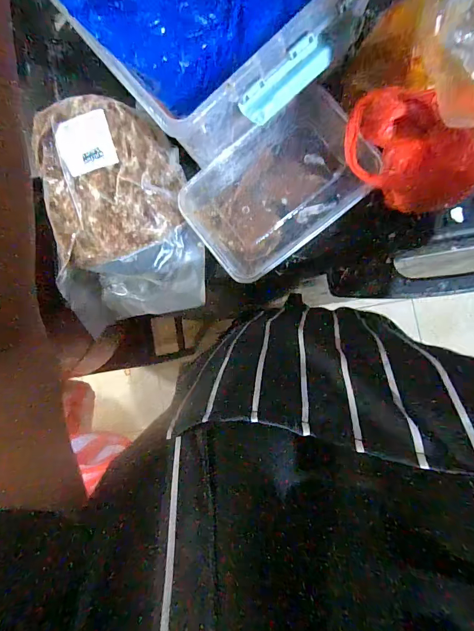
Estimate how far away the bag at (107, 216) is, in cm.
37.6
